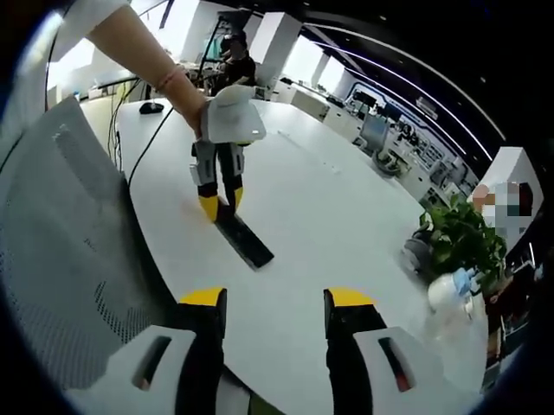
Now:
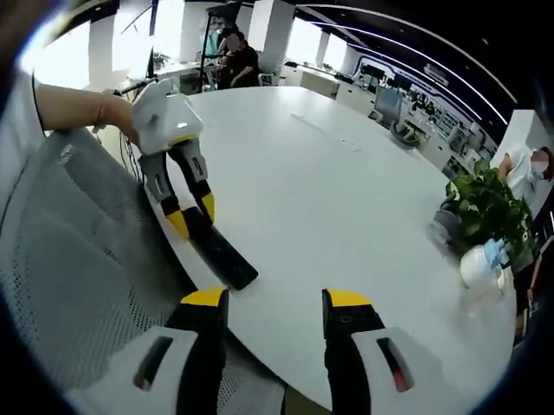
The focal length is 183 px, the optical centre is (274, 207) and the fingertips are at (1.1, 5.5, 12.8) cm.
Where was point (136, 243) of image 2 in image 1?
[111, 232]
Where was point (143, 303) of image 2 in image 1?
[110, 298]
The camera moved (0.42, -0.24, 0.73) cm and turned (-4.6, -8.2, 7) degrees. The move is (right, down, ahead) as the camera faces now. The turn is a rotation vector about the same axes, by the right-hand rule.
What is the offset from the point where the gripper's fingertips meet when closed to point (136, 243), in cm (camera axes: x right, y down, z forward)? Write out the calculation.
In image 1: (111, 232)
Lens distortion: too large to triangulate
Depth ≈ 21.9 cm
Right of the camera ≈ -21.3 cm
Down from the camera ≈ 5.6 cm
Offset = (right, down, depth) − fingertips = (-21.3, 5.6, 21.9) − (1.1, 5.5, 12.8) = (-22.4, 0.1, 9.1) cm
Is that point where the fingertips would close? no
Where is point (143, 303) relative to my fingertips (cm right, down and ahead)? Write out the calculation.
In image 1: (110, 298)
Lens distortion: too large to triangulate
Depth ≈ 16.7 cm
Right of the camera ≈ -17.0 cm
Down from the camera ≈ 12.5 cm
Offset = (right, down, depth) − fingertips = (-17.0, 12.5, 16.7) − (1.1, 5.5, 12.8) = (-18.1, 7.0, 3.9) cm
Is that point where the fingertips would close? no
